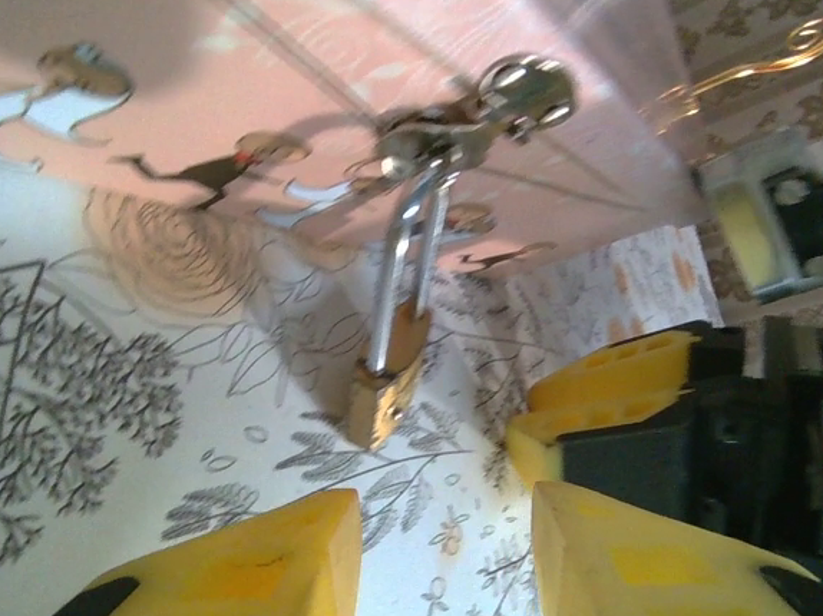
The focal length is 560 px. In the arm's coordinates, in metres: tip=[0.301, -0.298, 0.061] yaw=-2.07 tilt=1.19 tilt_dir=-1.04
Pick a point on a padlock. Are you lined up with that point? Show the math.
Padlock: pixel (377, 391)
Spot straight below the gripper: (276, 530)
Gap right in the picture ≈ 0.005 m
Gap up in the picture ≈ 0.027 m
Picture right, in the arm's axes = (cos(yaw), sin(yaw)) = (cos(-2.07), sin(-2.07)) = (-0.479, -0.878)
Picture up, in the arm's axes = (-sin(yaw), cos(yaw)) = (0.878, -0.479)
Move = gap right × picture right + gap up × picture up = 0.005 × (-0.479, -0.878) + 0.027 × (0.878, -0.479) = (0.021, -0.017) m
Target = tip + move = (0.301, -0.298) + (0.021, -0.017) = (0.322, -0.315) m
Length of the move = √(0.021² + (-0.017)²) = 0.027 m
Lined up (within 0.02 m)? 0.027 ≥ 0.02, so no
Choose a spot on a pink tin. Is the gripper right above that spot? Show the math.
Pink tin: pixel (189, 50)
Spot straight below the gripper: (276, 530)
Gap right in the picture ≈ -0.059 m
Gap up in the picture ≈ 0.052 m
Picture right, in the arm's axes = (cos(yaw), sin(yaw)) = (cos(-2.07), sin(-2.07)) = (-0.479, -0.878)
Picture up, in the arm's axes = (-sin(yaw), cos(yaw)) = (0.878, -0.479)
Move = gap right × picture right + gap up × picture up = -0.059 × (-0.479, -0.878) + 0.052 × (0.878, -0.479) = (0.074, 0.027) m
Target = tip + move = (0.301, -0.298) + (0.074, 0.027) = (0.375, -0.271) m
Length of the move = √(0.074² + 0.027²) = 0.079 m
Lined up (within 0.02 m)? 0.079 ≥ 0.02, so no
